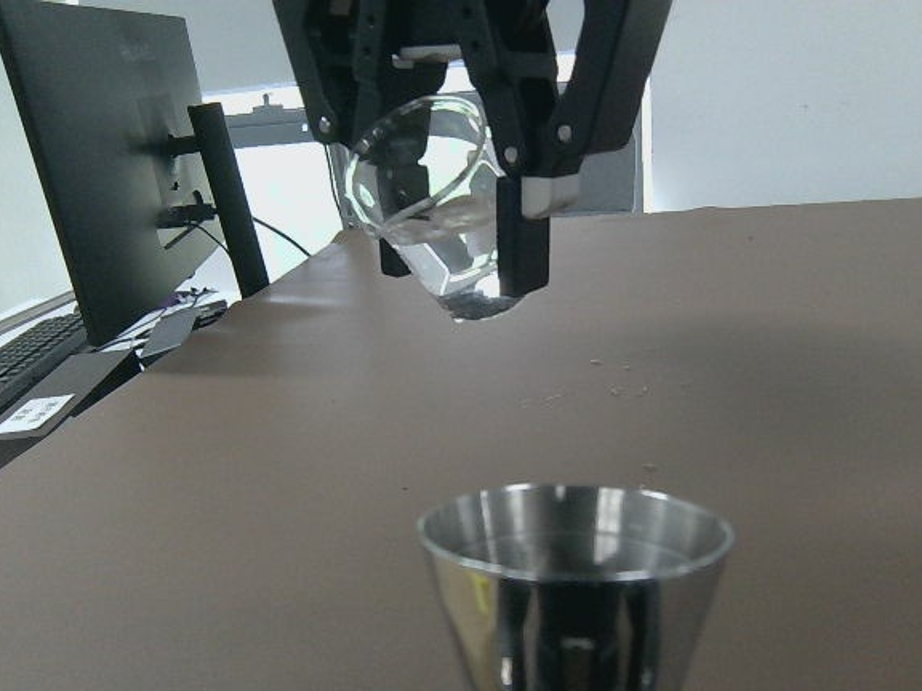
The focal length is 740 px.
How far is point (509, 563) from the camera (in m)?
0.13
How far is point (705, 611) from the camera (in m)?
0.11
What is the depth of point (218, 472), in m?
0.55
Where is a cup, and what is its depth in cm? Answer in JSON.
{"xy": [577, 587], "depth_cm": 9.9}
